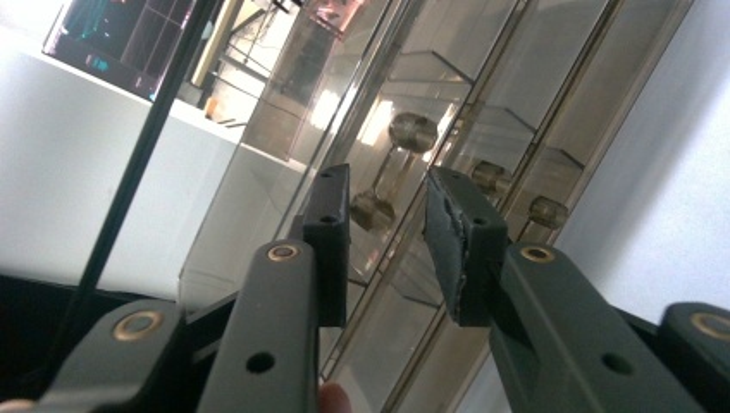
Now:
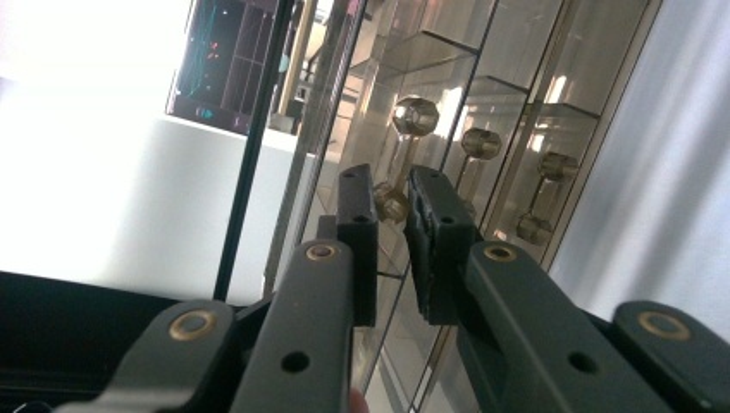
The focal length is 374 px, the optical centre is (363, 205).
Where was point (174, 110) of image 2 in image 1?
[56, 52]
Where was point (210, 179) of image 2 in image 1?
[96, 142]
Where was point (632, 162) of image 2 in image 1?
[610, 217]
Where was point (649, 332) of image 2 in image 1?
on the gripper
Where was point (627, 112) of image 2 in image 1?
[608, 168]
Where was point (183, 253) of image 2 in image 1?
[46, 225]
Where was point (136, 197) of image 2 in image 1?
out of view
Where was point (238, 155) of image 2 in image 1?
[135, 121]
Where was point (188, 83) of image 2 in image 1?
[80, 24]
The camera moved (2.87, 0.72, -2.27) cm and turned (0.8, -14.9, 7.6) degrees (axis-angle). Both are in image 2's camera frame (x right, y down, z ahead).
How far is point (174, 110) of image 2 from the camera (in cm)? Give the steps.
Same point in image 1: (56, 52)
Lens distortion: small
With the camera's turn undone = (56, 52) rotated by (-0.8, 14.9, -7.6) degrees = (180, 111)
Parallax in x = 180 - 174 = 6 px, too small to triangulate
Estimated depth ≈ 128.1 cm
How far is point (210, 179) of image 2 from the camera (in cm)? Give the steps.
Same point in image 1: (96, 142)
Lens distortion: small
With the camera's turn undone = (96, 142) rotated by (-0.8, 14.9, -7.6) degrees = (218, 180)
Parallax in x = 218 - 210 = 8 px, too small to triangulate
Estimated depth ≈ 131.0 cm
